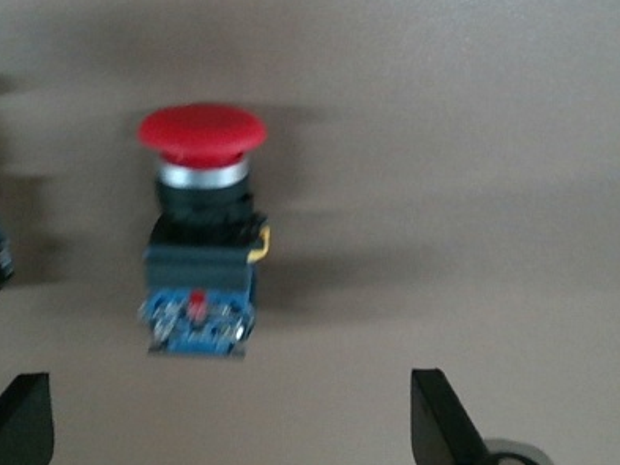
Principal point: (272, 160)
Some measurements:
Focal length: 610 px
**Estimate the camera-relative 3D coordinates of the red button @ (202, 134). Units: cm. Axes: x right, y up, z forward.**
(-2.1, 0.8, 18.5)

